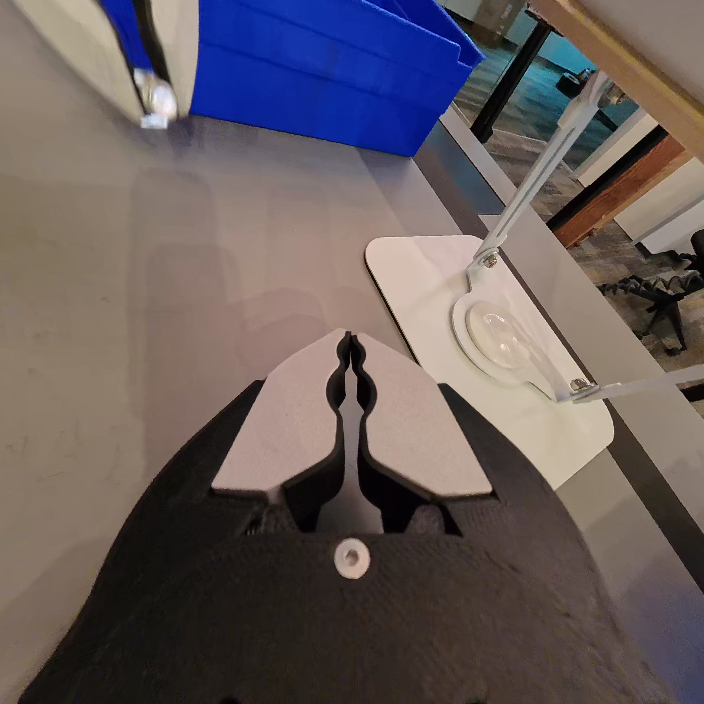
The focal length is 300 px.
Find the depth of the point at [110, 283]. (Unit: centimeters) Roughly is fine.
16 centimeters
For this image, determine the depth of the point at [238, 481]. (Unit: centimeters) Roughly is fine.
7 centimeters
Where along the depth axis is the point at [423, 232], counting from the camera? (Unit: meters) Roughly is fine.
0.29 meters
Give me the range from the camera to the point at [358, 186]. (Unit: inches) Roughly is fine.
11 inches
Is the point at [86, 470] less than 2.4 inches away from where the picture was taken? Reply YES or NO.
NO
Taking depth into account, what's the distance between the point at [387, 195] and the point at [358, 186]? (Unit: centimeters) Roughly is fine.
3 centimeters
